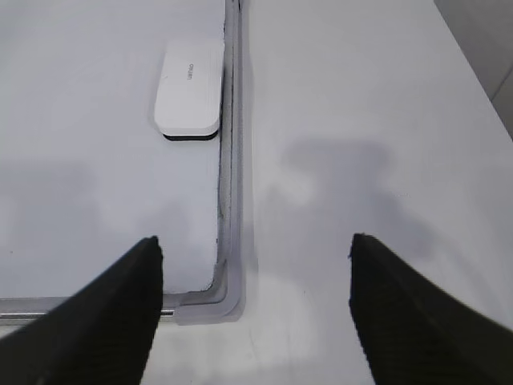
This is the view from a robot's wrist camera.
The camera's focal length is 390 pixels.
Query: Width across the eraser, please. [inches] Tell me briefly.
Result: Best guess: 2.4 inches.
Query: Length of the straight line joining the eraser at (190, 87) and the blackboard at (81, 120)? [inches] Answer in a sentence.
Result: I'd say 4.5 inches.
